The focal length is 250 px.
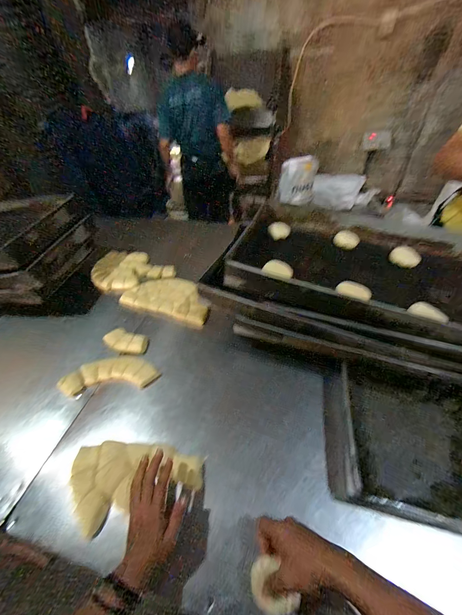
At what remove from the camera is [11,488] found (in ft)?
1.64

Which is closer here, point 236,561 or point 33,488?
point 236,561

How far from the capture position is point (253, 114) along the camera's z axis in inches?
77.17

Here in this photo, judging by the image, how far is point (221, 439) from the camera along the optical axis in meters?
0.54

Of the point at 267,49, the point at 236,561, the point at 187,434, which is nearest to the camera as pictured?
the point at 236,561

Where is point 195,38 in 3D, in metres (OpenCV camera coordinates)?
(-0.202, -1.531, 1.425)

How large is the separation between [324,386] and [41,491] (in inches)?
24.47

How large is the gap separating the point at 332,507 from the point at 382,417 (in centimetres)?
20.7

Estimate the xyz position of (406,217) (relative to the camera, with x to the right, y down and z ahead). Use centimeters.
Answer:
(135.7, -69.8, 193.2)

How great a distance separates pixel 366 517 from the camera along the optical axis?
0.45 metres

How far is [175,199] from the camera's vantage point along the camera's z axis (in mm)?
2045

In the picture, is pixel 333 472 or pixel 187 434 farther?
pixel 187 434

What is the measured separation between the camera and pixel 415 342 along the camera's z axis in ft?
1.72

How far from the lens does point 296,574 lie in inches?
13.40

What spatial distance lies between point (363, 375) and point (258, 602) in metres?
0.42

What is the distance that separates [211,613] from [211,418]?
28.7cm

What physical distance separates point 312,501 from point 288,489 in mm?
44

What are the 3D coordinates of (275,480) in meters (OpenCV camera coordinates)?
(0.087, 0.338, 0.490)

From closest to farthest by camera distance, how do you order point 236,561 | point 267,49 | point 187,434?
1. point 236,561
2. point 187,434
3. point 267,49

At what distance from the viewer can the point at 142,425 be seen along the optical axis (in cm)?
57.5

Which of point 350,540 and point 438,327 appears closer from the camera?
point 350,540

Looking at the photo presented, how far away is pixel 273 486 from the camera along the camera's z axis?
48.3 cm

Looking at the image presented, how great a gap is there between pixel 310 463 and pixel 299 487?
49mm
